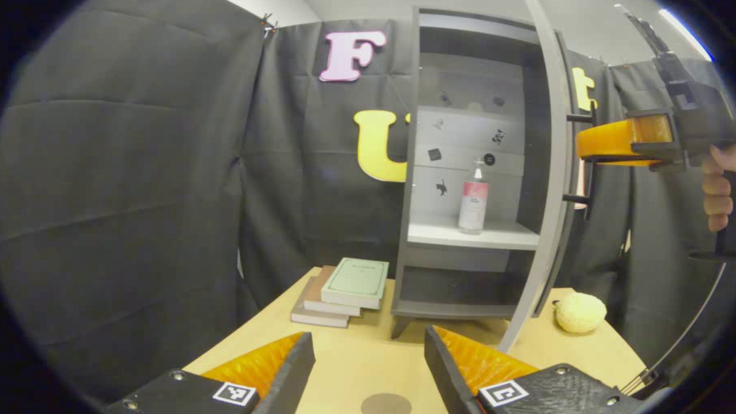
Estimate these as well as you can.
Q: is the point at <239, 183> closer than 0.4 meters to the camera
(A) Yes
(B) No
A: B
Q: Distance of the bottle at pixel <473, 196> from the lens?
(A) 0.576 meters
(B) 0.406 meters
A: A
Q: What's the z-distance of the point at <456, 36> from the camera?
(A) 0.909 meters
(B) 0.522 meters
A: B
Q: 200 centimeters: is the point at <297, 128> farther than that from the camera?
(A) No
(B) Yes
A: A
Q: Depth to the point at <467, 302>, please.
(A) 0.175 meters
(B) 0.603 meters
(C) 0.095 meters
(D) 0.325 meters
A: B
